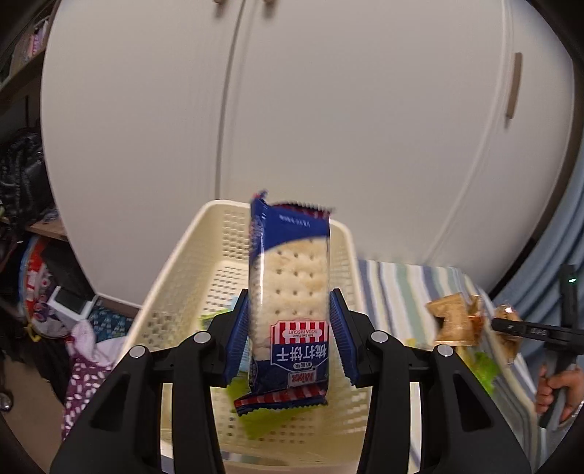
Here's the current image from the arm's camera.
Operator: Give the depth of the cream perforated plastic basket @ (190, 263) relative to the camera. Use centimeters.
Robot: 24.8
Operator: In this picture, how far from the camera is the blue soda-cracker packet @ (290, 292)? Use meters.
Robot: 0.111
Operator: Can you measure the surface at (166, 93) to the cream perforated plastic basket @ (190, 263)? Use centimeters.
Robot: 24.8
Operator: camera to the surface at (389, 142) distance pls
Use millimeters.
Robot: 296
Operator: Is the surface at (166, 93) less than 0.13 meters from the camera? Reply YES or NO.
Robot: NO
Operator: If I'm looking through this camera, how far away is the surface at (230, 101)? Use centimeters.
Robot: 26.0
